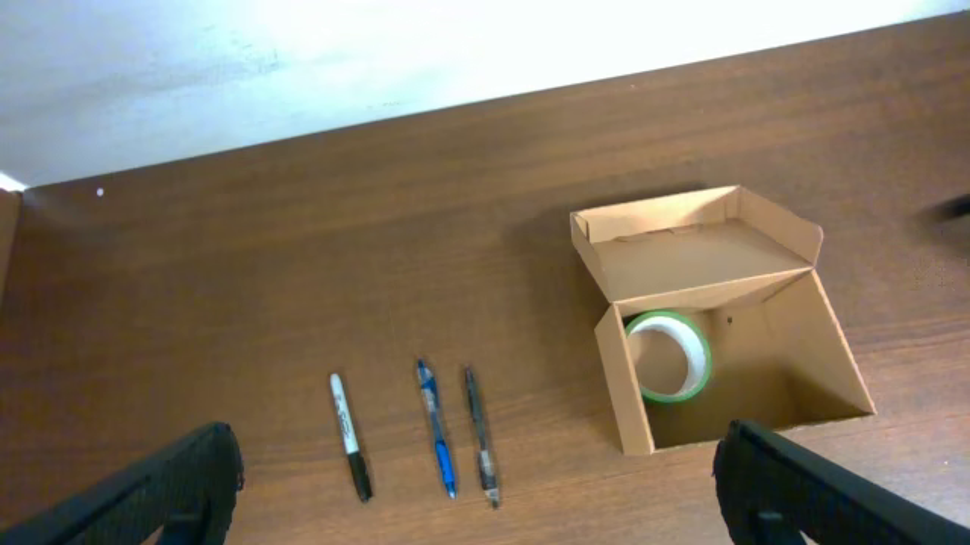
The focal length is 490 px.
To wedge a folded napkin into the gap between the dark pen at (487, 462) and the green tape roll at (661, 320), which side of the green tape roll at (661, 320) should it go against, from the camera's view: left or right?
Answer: left
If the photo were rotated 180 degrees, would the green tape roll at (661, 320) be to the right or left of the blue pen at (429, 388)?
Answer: left
